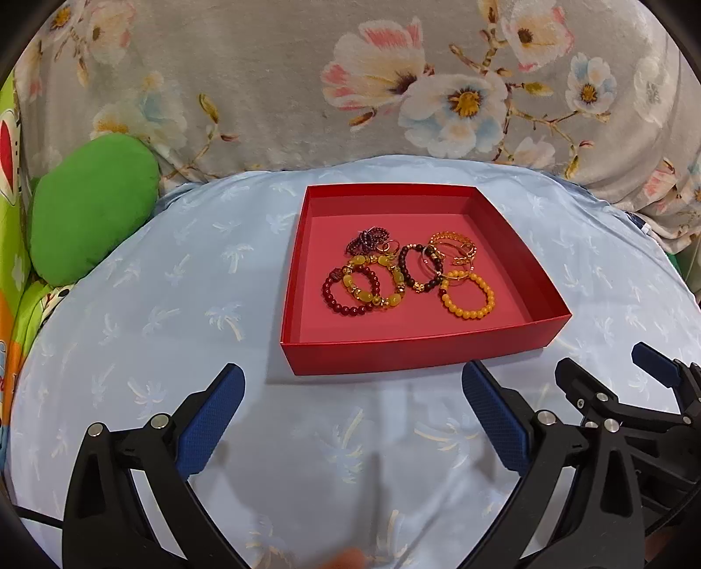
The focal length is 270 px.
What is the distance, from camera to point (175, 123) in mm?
373

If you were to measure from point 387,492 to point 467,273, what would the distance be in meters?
0.220

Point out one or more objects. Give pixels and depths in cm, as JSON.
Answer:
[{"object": "blue palm-print bedcover", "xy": [175, 306], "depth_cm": 25.0}, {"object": "shallow red cardboard box", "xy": [416, 350], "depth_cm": 17.9}]

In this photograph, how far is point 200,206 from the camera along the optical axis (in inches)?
14.96

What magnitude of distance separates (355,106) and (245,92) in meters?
0.197

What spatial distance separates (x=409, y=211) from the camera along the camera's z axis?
0.363 m

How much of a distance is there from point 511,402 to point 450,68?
19.38 inches

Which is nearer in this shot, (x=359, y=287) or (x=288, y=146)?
(x=359, y=287)

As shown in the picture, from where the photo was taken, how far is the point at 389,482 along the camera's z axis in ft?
0.473

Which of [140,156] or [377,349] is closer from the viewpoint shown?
[377,349]

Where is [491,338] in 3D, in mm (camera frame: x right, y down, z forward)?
(104, 40, 178)

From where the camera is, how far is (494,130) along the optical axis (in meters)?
0.422

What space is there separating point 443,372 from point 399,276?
0.108 metres

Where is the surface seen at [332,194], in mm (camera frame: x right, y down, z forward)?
(-24, -118, 343)

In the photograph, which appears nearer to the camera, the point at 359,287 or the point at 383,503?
the point at 383,503

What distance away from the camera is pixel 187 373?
0.197 m

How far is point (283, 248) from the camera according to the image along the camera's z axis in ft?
1.031

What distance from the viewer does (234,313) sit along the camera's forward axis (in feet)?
0.801
